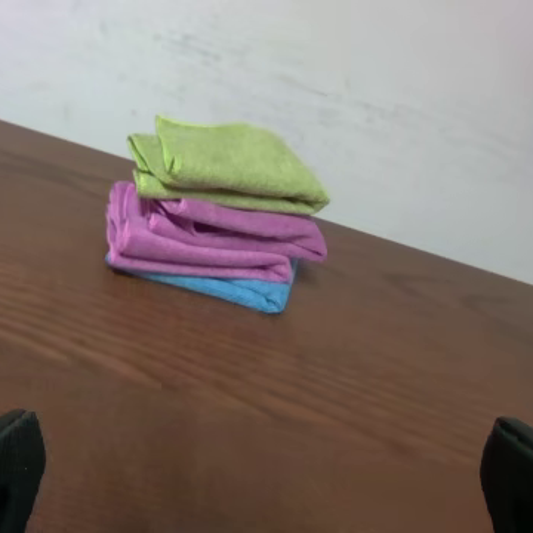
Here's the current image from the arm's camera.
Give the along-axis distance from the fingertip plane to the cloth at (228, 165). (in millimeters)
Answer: ~313 millimeters
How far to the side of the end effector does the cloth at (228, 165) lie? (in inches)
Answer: left 1 inch
